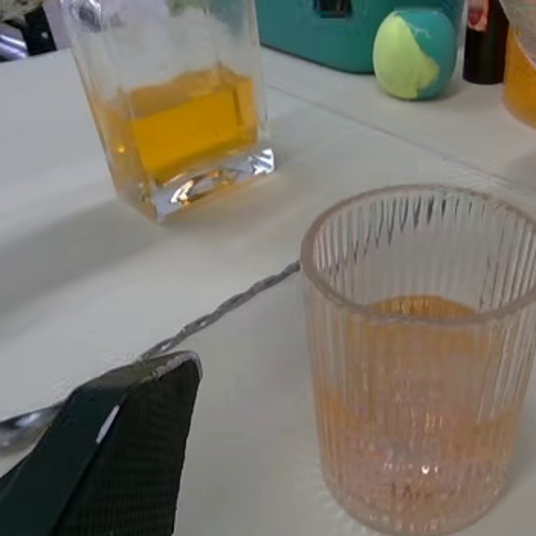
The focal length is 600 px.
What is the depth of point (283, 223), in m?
0.351
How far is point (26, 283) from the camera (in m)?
0.310
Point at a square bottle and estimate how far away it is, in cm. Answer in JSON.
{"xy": [170, 100], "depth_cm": 32.8}
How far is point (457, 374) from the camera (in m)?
0.155
